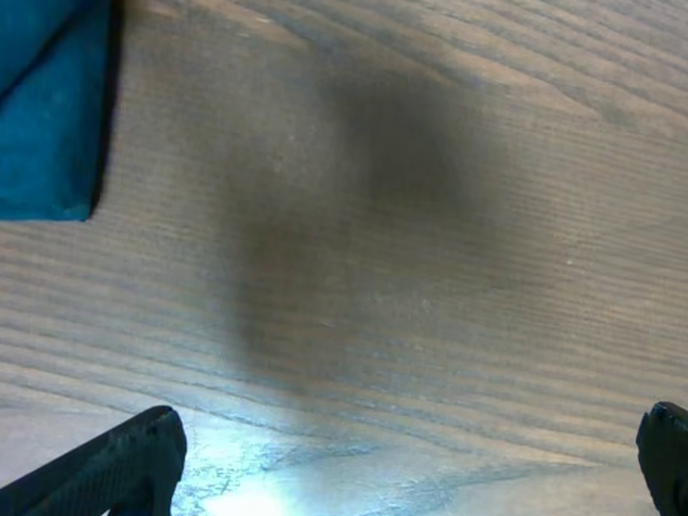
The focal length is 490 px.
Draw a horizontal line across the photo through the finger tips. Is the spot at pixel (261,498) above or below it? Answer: below
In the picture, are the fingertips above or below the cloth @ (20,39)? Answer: below
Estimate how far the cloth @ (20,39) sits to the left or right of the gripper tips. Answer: 13.3 centimetres left
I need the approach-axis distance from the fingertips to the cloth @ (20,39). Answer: approx. 10.7 centimetres
